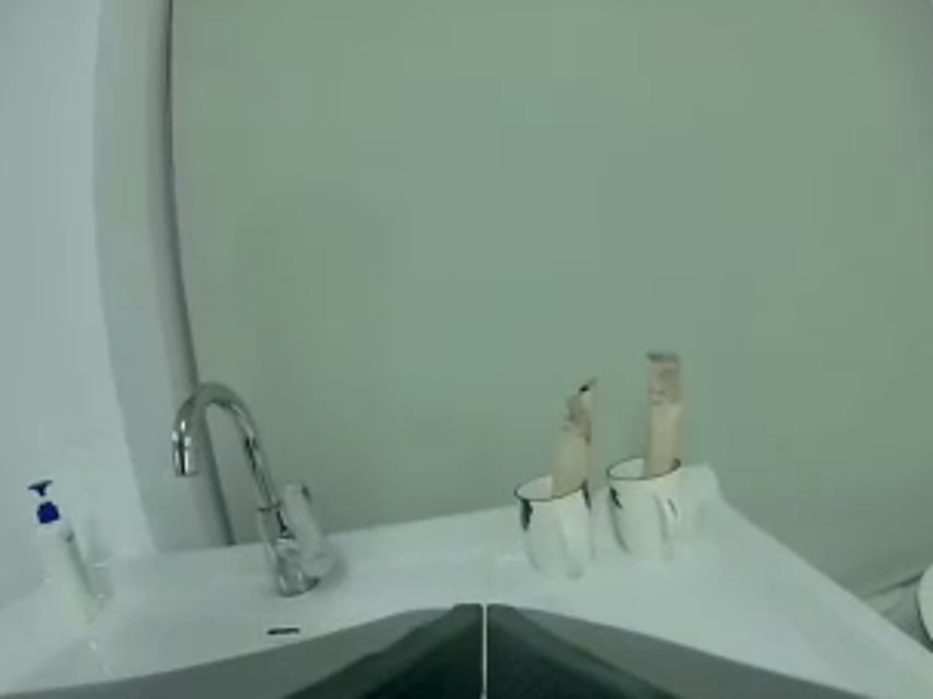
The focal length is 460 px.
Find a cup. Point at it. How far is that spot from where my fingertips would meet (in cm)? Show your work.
Where the fingertips would meet: pixel (467, 593), depth ≈ 10.7 cm
Cup: pixel (648, 506), depth ≈ 44.1 cm
Ahead = object depth − fingertip depth = 44.1 − 10.7 = 33.4 cm
Right of the fingertips ≈ 15.9 cm
Down from the fingertips ≈ 7.9 cm
Straight-line distance = √(ahead² + right² + down²) = √(33.4² + 15.9² + 7.9²) = 37.8 cm
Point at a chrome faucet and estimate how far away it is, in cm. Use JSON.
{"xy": [294, 540], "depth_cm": 47.5}
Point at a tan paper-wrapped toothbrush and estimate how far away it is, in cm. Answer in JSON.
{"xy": [663, 371], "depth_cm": 47.4}
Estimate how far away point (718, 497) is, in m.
0.512
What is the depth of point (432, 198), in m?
0.669
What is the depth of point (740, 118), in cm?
63.4
